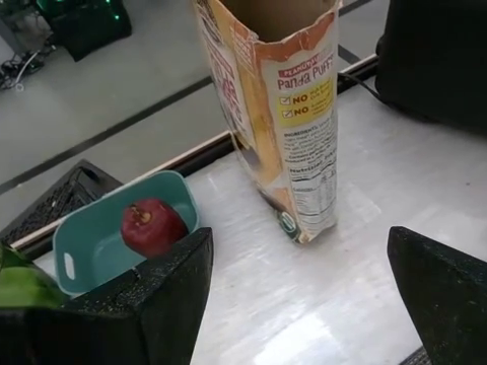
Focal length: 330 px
If something struck the red apple on its left as seen in the photo, would the red apple move toward the middle or the edge of the frame?
the middle
A stop to keep the red apple from being shoved away by the gripper should go on which side of the red apple, right or left, in the camera's view?
left
One statement says the teal container located at 93,257 is right of the image centre; another says it is left. Which should be rejected, the second or the first?
the first
